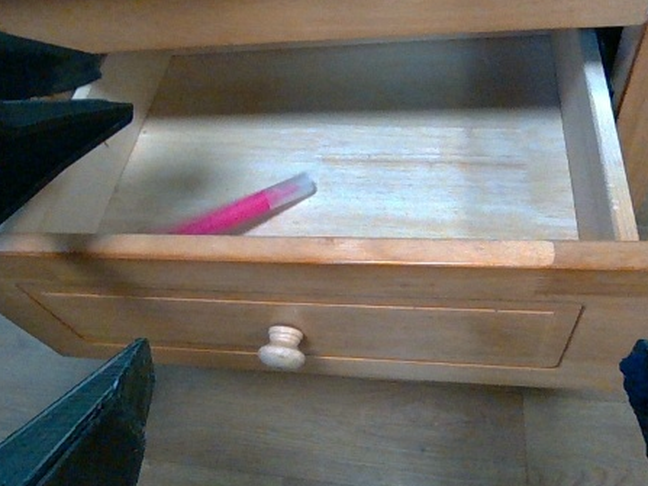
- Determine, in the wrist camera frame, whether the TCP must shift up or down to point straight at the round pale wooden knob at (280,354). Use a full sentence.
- In image space, the end effector points at the round pale wooden knob at (280,354) after moving down.
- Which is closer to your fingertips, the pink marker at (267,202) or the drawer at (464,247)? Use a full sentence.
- Of the pink marker at (267,202) and the drawer at (464,247), the one with less distance to the fingertips is the drawer.
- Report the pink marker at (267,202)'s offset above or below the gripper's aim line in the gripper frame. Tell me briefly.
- It's 11.1 cm down in the gripper's frame.
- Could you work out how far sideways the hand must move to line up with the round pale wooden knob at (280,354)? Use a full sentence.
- Lining my fingers up with the round pale wooden knob at (280,354) takes a sideways move of 3.4 cm left.
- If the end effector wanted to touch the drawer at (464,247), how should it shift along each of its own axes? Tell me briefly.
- It's 4.5 cm right, 5.5 cm down and 12.2 cm forward.
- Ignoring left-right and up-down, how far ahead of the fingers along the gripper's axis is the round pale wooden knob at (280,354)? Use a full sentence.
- The forward distance from the fingertips along the tool axis to the round pale wooden knob at (280,354) is 14.0 cm.
